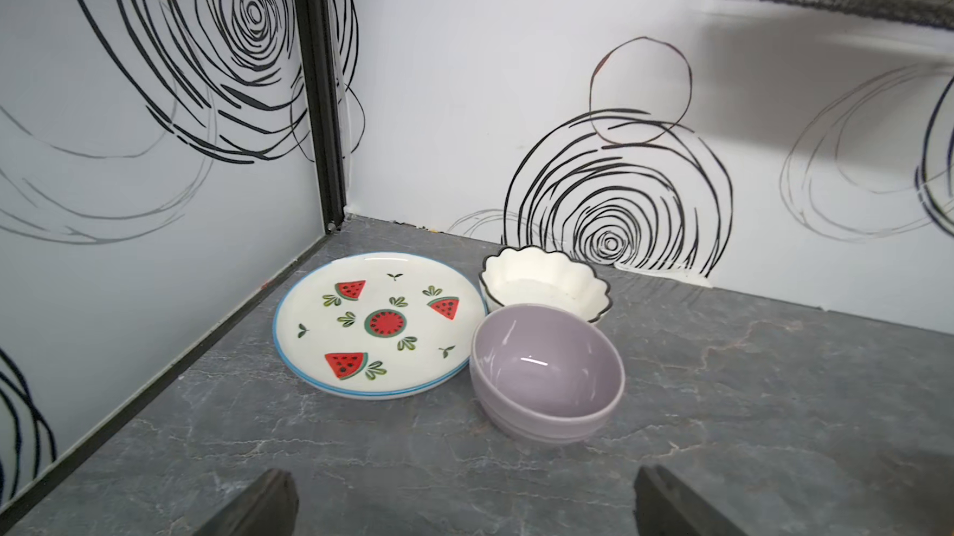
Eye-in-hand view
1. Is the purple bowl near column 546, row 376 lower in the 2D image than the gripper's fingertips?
Nope.
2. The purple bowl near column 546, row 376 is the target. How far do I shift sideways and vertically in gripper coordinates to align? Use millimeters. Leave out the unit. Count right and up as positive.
[+71, -123]
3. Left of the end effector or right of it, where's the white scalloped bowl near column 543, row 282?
right
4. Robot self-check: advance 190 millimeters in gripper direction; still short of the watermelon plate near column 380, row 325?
Yep.
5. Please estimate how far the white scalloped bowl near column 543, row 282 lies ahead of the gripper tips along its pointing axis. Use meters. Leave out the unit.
0.335
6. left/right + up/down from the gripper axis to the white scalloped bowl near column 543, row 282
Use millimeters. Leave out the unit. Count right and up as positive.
[+99, -121]
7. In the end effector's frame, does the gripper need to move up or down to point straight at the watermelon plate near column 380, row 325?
down
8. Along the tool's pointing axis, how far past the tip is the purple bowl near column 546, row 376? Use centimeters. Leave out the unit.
17.8
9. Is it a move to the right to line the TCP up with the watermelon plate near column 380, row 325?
Nope.
